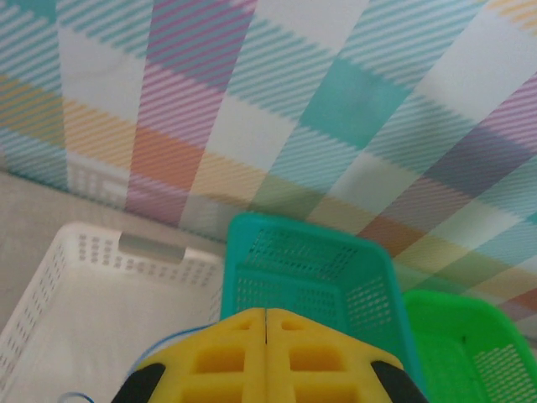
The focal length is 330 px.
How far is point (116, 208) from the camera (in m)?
0.52
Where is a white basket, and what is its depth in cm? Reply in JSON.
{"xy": [106, 293], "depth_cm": 42.5}
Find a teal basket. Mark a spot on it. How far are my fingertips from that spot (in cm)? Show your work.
Where the fingertips would meet: at (266, 327), depth ≈ 9.3 cm
Teal basket: at (332, 277), depth ≈ 55.6 cm
Ahead = object depth − fingertip depth = 55.6 − 9.3 = 46.3 cm
Right of the fingertips ≈ 11.6 cm
Down from the fingertips ≈ 9.1 cm
Straight-line distance = √(ahead² + right² + down²) = √(46.3² + 11.6² + 9.1²) = 48.6 cm
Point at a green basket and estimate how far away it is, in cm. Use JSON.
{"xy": [476, 357], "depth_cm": 57.8}
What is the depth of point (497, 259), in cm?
52.5
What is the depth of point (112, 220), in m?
0.50
